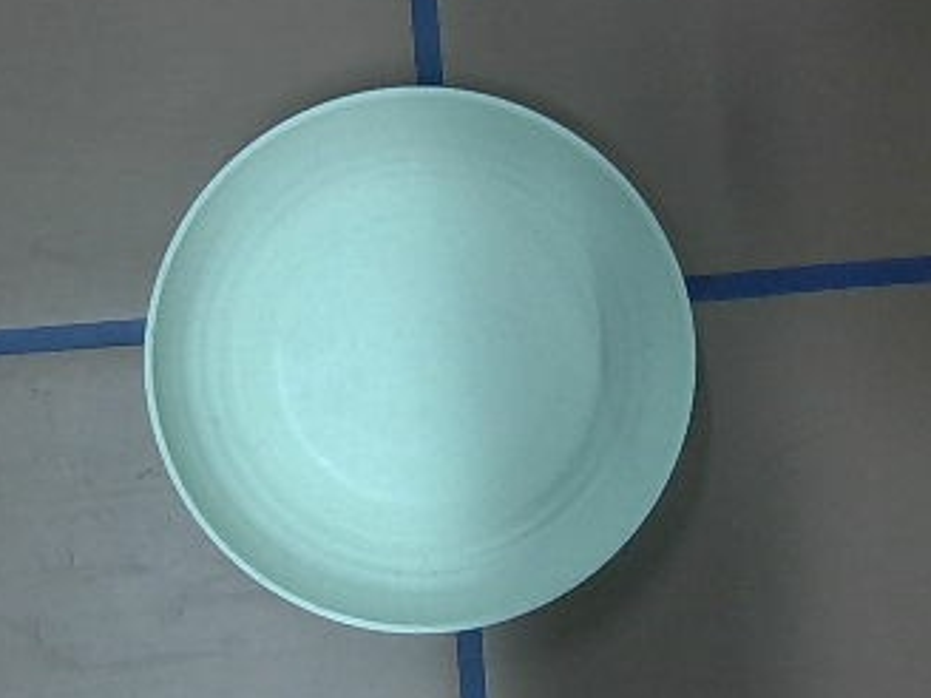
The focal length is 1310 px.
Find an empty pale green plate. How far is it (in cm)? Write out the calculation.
Location: (421, 356)
Edges: (143, 360), (696, 360)
Size in pixels = 696 − 143 = 553 px
Physical size ≈ 20.2 cm
Distance from the camera = focal length × physical size ÷ size in pixels = 1310 × 20.2 ÷ 553 = 47.9 cm
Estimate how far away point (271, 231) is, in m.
0.492
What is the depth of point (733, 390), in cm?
49.8
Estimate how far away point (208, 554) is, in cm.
51.0
